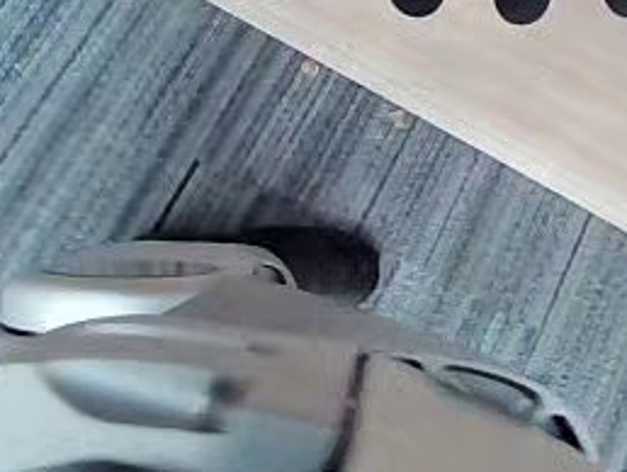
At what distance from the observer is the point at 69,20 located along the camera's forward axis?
0.616 meters

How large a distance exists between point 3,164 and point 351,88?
25.9 cm

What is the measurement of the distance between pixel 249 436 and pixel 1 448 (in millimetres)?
35

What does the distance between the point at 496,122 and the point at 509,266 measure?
126 mm

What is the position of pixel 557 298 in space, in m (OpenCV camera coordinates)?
(0.208, 0.055, 0.612)

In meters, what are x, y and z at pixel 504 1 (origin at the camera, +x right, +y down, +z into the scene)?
(0.046, -0.057, 0.169)

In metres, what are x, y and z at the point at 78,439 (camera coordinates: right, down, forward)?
(-0.033, 0.029, 0.126)

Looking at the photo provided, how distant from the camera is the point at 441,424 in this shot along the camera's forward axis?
0.393 ft

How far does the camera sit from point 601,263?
61.4 centimetres

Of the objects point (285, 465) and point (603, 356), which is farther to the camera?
point (603, 356)

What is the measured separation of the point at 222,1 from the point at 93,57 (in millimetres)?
106

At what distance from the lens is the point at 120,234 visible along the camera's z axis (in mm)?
612

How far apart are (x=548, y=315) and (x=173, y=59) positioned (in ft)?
1.218

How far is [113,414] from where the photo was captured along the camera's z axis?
12.7 cm

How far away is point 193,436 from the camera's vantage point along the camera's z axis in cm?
12.2

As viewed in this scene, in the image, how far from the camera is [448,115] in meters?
0.583

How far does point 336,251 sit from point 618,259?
0.246m

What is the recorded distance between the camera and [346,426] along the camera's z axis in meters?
0.119

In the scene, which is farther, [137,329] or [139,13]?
[139,13]

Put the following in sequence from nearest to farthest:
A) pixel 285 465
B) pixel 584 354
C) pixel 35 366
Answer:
1. pixel 285 465
2. pixel 35 366
3. pixel 584 354

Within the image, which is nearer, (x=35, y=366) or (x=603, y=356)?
(x=35, y=366)

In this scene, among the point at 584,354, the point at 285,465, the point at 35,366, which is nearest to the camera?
the point at 285,465

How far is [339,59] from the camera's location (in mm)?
585
